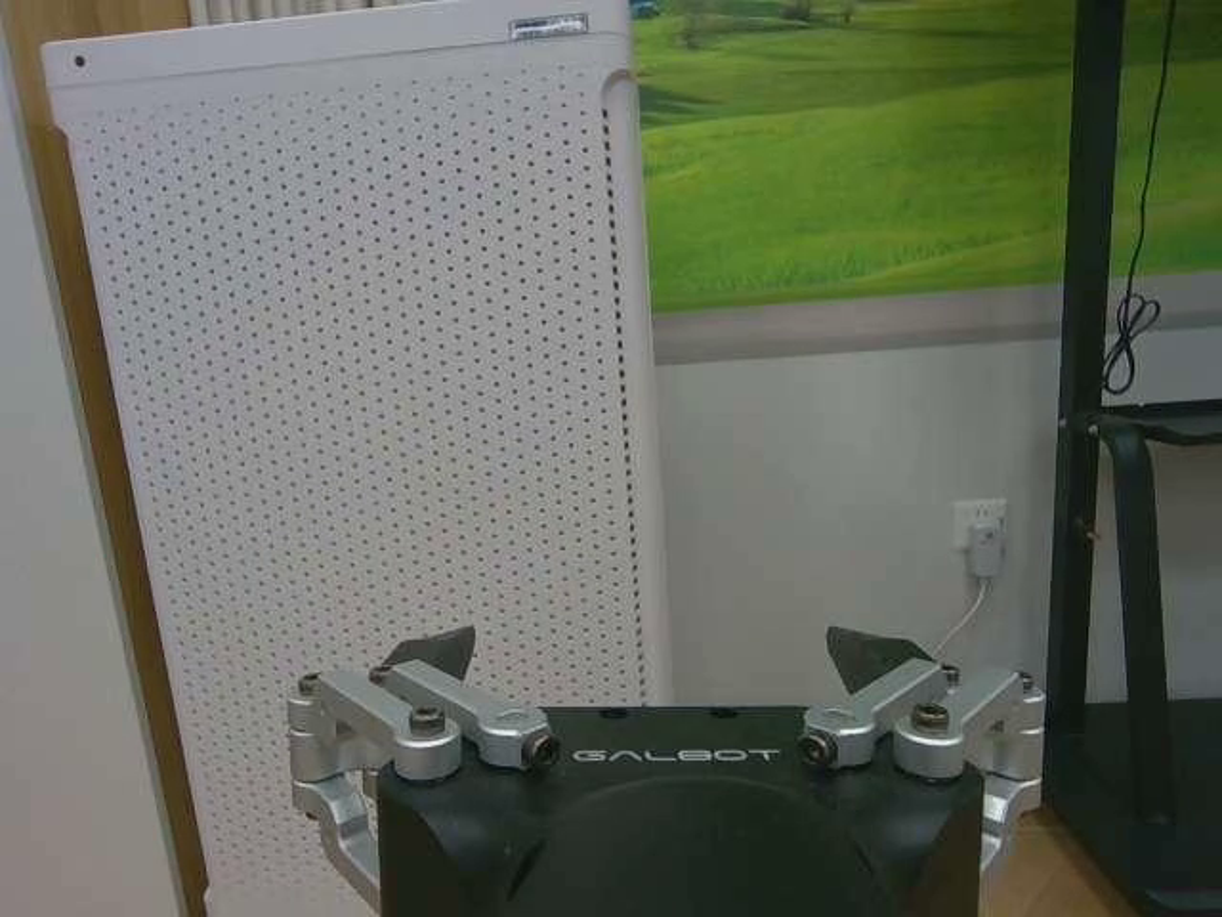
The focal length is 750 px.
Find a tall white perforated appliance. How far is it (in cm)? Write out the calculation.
Location: (384, 461)
Edges: (133, 479), (651, 425)
Span in the image = sqrt((651 - 133)^2 + (479 - 425)^2) = 521 px
True span: about 54.2 cm
Distance from the camera = focal length * true span / span in the image = 750 * 54.2 / 521 = 78.0 cm
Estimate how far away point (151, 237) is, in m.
0.725
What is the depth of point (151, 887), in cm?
91.0
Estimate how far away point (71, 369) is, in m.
0.791
